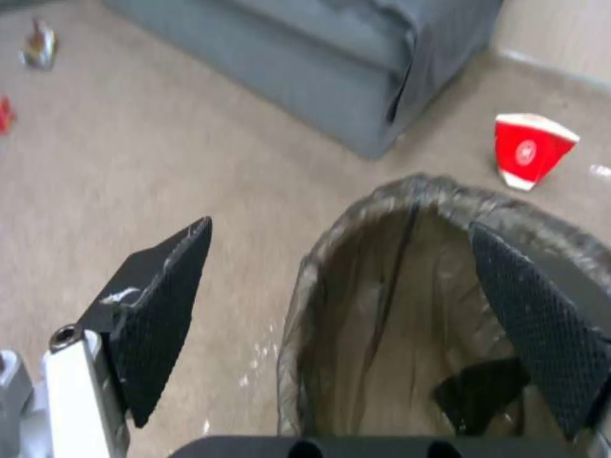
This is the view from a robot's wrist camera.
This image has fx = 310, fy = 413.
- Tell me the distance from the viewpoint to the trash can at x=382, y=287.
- 28.8 centimeters
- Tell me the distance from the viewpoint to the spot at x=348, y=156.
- 70.8 centimeters
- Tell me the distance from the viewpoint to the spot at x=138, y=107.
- 78.3 centimeters
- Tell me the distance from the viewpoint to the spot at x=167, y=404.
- 39.5 centimeters
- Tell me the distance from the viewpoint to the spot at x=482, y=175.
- 69.1 centimeters
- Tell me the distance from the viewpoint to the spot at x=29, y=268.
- 49.8 centimeters
